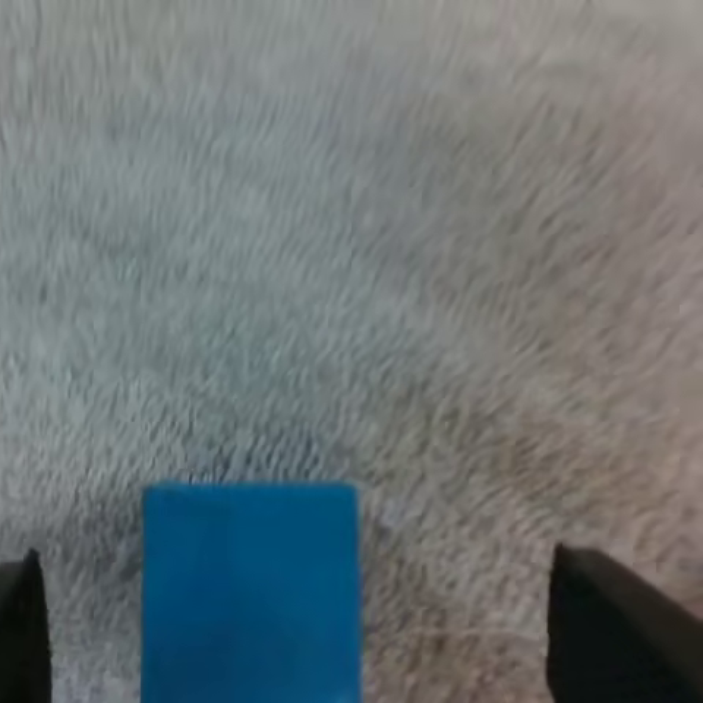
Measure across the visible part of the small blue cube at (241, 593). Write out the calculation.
True size ~ 3.8 cm
Opposite edges: (144, 593), (359, 593)
Size in pixels = 359 - 144 = 215 px
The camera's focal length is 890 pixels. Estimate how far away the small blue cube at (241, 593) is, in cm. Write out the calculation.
Depth = focal length * true size / size in pixels = 890 * 3.8 / 215 = 15.7 cm
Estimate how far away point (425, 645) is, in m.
0.196
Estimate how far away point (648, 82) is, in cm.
20.4
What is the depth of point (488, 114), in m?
0.205
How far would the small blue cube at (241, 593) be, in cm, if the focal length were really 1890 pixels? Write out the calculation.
Depth = focal length * true size / size in pixels = 1890 * 3.8 / 215 = 33.4 cm
